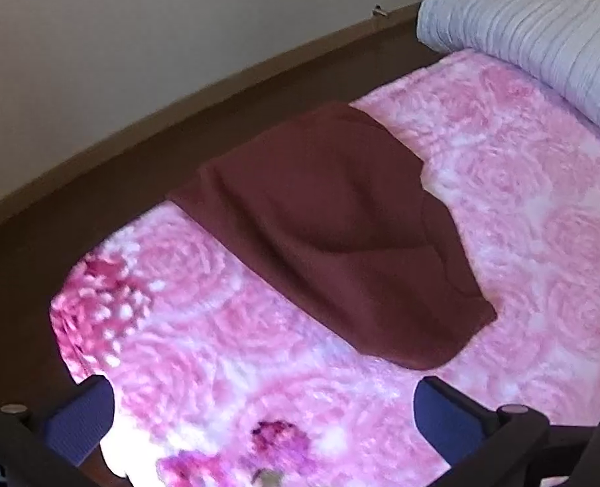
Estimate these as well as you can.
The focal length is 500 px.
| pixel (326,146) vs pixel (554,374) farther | Pixel (326,146). |
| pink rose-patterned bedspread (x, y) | (573,264) |
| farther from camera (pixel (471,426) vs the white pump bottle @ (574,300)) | Not in the image. |
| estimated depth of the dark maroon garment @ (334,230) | 506 mm. |
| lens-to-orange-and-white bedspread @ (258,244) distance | No orange-and-white bedspread in view. |
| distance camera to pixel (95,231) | 1126 mm. |
